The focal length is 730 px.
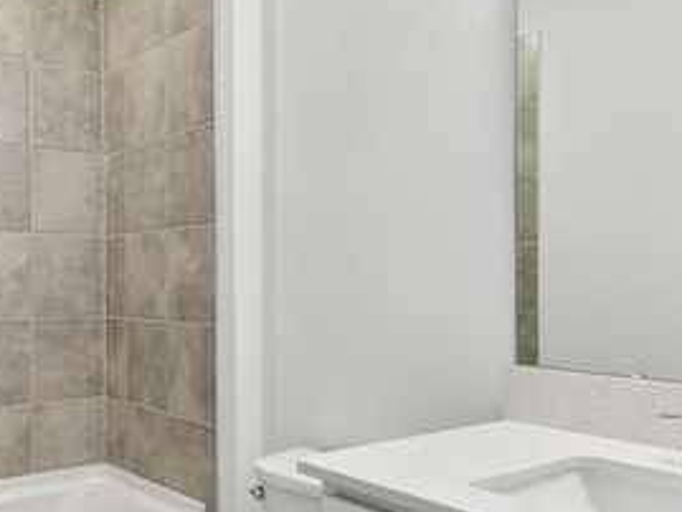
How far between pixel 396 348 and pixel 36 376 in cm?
143

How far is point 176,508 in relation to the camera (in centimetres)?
223

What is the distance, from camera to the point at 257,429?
2.09m

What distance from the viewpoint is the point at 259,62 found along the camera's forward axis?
2161mm

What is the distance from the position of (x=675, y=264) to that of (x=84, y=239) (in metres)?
2.03

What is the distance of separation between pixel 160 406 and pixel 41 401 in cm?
48

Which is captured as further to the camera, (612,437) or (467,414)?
(467,414)

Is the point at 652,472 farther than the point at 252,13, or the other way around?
the point at 252,13

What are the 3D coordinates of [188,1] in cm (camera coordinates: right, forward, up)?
(-48, 228, 78)

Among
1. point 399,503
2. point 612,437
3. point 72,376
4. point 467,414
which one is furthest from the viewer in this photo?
point 72,376

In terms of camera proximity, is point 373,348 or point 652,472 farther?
point 373,348

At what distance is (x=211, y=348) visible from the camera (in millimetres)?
2146

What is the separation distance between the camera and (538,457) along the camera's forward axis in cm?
116

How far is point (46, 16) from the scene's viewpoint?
8.48 ft

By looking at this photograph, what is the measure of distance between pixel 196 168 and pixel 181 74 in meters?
0.32

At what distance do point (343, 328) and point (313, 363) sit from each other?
17 cm

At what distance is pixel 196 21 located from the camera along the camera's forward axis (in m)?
2.24

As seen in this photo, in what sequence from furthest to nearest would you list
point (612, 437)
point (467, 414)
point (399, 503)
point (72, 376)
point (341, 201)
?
point (72, 376), point (341, 201), point (467, 414), point (612, 437), point (399, 503)

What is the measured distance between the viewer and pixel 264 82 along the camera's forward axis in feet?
7.09

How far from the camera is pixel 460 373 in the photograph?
1.59 meters

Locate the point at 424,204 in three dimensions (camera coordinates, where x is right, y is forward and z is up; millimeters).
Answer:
(186, 1673, 115)

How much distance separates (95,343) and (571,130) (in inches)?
74.6

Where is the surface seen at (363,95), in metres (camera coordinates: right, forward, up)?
(0.05, 1.83, 0.39)
